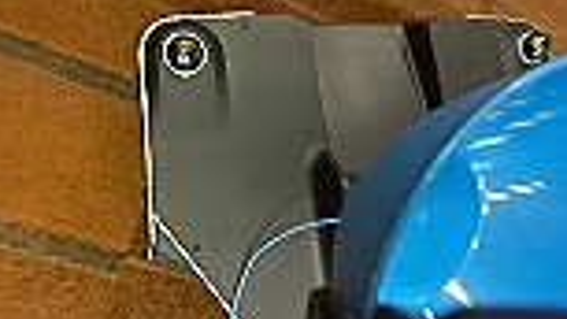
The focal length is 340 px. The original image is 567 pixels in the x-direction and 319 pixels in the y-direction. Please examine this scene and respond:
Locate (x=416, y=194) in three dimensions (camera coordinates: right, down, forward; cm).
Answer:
(3.7, 1.0, 9.4)

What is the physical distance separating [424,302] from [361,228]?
0.255 ft

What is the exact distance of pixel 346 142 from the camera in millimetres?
460

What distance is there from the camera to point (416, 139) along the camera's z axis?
0.116 m

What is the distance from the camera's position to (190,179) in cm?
39.7

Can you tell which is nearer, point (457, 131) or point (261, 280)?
point (457, 131)

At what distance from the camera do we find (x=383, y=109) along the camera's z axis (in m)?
0.498

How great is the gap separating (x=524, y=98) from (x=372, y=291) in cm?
10.0

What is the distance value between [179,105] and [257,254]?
202 millimetres

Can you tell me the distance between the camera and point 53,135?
62.3 centimetres

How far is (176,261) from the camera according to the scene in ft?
1.229

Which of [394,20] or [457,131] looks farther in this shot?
[394,20]

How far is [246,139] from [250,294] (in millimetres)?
184

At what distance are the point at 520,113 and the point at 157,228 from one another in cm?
35.0

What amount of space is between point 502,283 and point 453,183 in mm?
56

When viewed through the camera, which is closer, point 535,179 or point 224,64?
point 535,179

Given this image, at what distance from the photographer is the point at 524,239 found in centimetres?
17.1

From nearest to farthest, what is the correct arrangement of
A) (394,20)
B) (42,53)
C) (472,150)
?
1. (472,150)
2. (42,53)
3. (394,20)

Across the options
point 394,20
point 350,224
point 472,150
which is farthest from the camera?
point 394,20

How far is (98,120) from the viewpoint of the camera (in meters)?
0.642

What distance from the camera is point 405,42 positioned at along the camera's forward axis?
1.809ft

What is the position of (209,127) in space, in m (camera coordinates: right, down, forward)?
(-0.091, -0.039, 0.409)

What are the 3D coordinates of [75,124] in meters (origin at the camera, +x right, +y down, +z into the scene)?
(-0.398, -0.068, 0.632)
